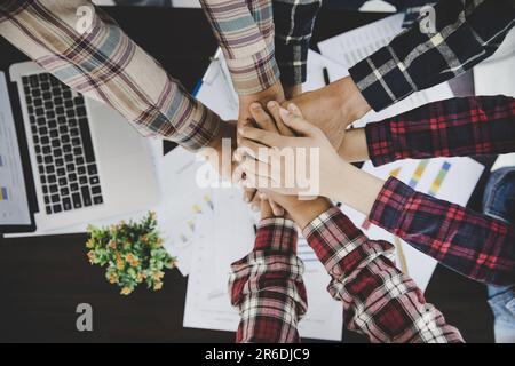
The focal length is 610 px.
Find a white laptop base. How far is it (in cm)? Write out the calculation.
Pixel: (110, 161)
Edge pixels: (18, 64), (137, 209)
Size in pixels = √((137 − 18)² + (209 − 64)²) = 188 px
Real size ≈ 35.9 cm
Depth = focal length × real size ÷ size in pixels = 610 × 35.9 ÷ 188 = 116.5 cm
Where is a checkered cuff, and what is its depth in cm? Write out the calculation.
Pixel: (381, 79)
Edge pixels: (363, 60), (398, 100)
Size in pixels = √((398 − 363)² + (100 − 60)²) = 53 px
Real size ≈ 9.3 cm
Depth = focal length × real size ÷ size in pixels = 610 × 9.3 ÷ 53 = 107.0 cm
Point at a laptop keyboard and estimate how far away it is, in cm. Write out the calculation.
Pixel: (62, 145)
Edge pixels: (44, 73), (78, 208)
Size in pixels = √((78 − 44)² + (208 − 73)²) = 139 px
Real size ≈ 26.7 cm
Depth = focal length × real size ÷ size in pixels = 610 × 26.7 ÷ 139 = 117.2 cm
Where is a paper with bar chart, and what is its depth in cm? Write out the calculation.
Pixel: (428, 183)
Edge pixels: (395, 260), (450, 158)
Size in pixels = √((450 − 395)² + (260 − 158)²) = 116 px
Real size ≈ 22.3 cm
Depth = focal length × real size ÷ size in pixels = 610 × 22.3 ÷ 116 = 117.3 cm
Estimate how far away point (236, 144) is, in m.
1.153
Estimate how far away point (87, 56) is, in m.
0.930
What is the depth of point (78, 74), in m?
0.952
